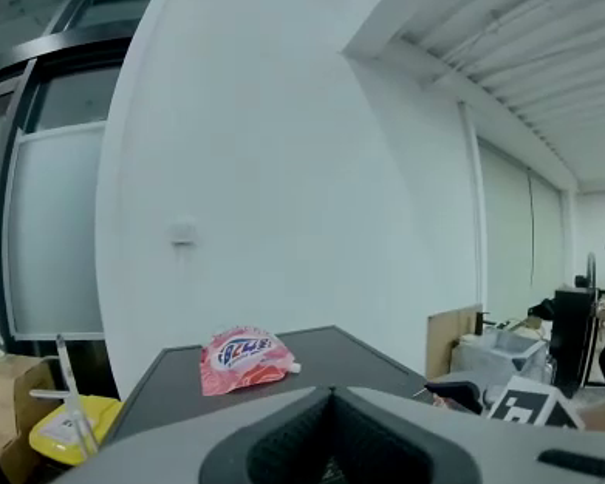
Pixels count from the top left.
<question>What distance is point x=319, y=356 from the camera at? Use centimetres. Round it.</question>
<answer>It's about 55 cm away.</answer>
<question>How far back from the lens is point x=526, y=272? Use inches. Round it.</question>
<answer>81 in, roughly.</answer>
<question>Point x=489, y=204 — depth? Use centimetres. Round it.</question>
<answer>I'd say 182 cm.</answer>
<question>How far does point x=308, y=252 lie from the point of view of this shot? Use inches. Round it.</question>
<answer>The depth is 43 in.</answer>
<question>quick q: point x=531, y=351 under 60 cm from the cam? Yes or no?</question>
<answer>No.</answer>
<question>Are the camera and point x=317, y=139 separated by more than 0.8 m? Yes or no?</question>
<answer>Yes.</answer>
